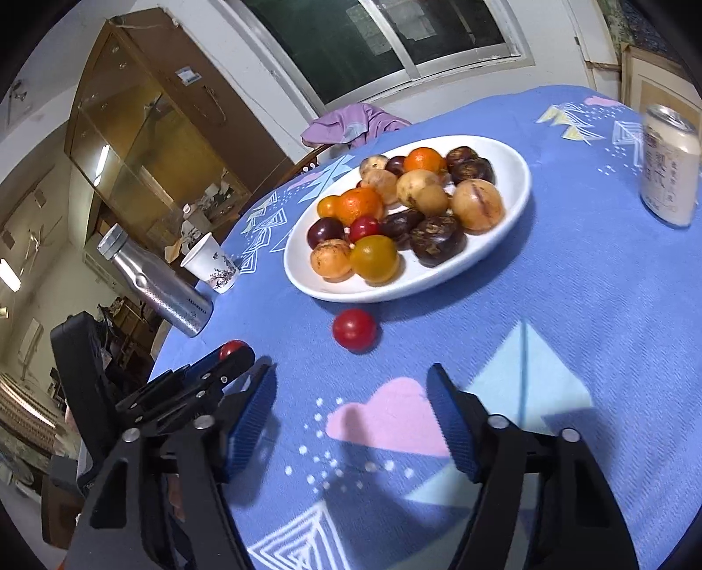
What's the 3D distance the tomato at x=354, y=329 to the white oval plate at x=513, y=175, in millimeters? 191 mm
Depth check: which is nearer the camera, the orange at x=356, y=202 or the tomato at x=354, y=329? The tomato
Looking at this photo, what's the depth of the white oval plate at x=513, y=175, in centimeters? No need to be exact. 19 cm
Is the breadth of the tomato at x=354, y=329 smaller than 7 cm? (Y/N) Y
